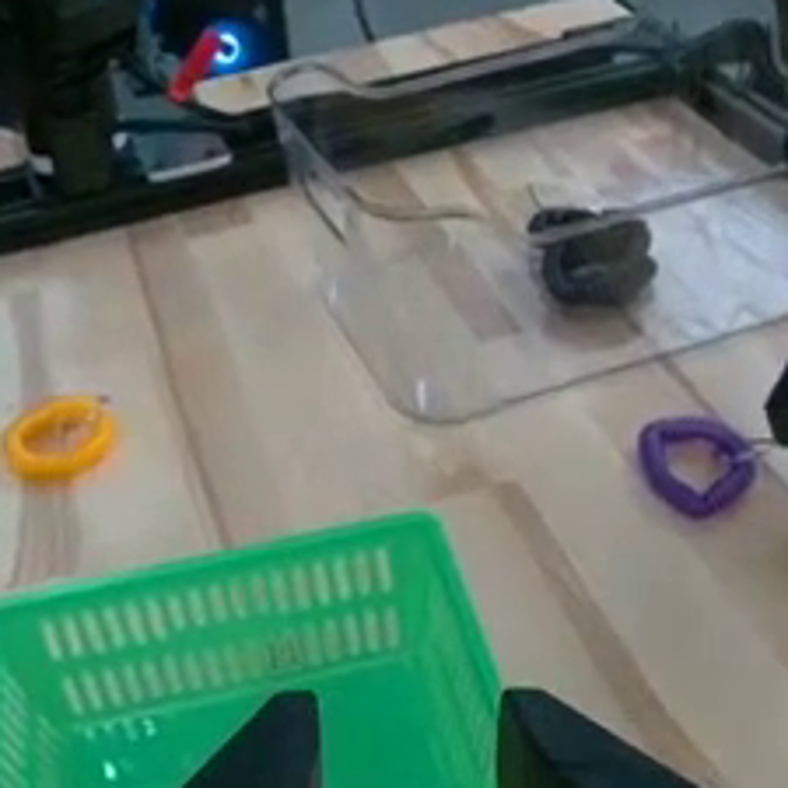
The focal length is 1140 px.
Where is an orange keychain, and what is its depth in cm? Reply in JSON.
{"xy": [68, 418], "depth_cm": 52.8}
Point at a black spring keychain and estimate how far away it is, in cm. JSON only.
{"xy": [597, 267], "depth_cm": 46.7}
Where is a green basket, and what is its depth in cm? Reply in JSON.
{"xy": [138, 663], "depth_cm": 38.7}
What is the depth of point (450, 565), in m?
0.355
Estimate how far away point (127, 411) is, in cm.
53.4
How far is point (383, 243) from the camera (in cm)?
51.0
